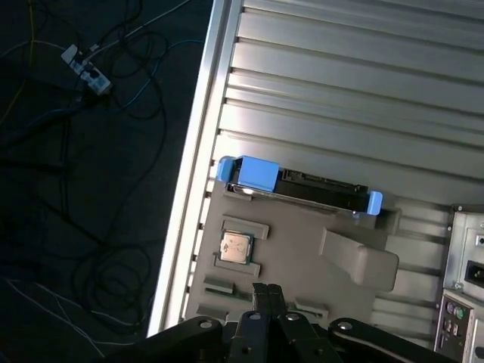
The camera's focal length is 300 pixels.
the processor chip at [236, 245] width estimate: 4 cm.
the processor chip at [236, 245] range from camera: 35 cm.
